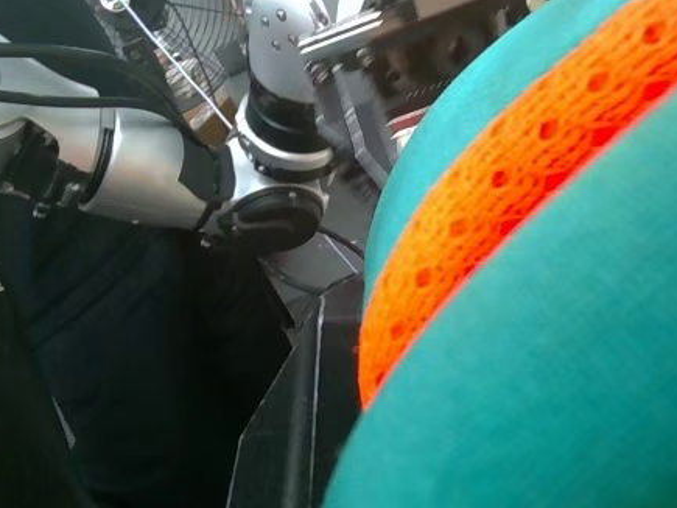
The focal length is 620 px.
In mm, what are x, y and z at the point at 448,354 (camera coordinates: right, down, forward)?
(10, 9, 53)

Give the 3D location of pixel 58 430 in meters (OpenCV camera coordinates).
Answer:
(-0.138, 0.087, 0.306)

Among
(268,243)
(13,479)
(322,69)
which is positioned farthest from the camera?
(268,243)

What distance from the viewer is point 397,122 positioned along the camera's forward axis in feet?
0.604

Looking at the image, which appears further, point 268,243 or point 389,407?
point 268,243

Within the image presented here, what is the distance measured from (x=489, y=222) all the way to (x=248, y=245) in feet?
1.105

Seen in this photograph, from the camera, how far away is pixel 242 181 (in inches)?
14.44

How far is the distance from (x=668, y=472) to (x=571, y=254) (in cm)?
1.8

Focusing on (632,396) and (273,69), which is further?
(273,69)

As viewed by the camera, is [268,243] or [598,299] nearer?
[598,299]

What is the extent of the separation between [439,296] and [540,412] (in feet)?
0.053

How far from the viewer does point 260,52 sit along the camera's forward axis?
299 millimetres

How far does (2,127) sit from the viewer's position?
0.288m

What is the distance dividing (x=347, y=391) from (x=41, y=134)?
28.8cm

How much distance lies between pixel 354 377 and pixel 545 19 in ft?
0.155

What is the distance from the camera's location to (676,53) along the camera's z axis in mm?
49

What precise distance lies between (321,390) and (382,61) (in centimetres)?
12.9

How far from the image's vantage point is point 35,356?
0.956ft

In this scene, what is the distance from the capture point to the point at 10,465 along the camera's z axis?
0.857ft

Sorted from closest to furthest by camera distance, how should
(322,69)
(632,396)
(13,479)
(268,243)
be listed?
(632,396), (322,69), (13,479), (268,243)

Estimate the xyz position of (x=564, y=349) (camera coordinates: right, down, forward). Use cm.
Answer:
(1.8, 0.8, 4.8)

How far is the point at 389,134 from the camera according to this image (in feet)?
0.601

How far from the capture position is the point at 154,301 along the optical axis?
0.805 meters
